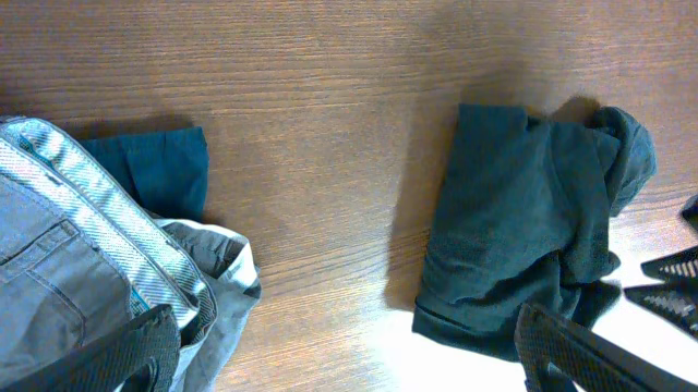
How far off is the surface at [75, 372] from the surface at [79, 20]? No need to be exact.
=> ~30 centimeters
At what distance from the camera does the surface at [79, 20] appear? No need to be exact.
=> ~26 centimeters
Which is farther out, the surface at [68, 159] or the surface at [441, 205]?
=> the surface at [441, 205]
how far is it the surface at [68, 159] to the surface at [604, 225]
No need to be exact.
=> ~47 centimeters
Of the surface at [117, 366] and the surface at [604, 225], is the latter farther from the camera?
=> yes
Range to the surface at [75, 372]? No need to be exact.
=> ~6 centimeters
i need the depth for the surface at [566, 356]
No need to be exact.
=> ~7 centimeters
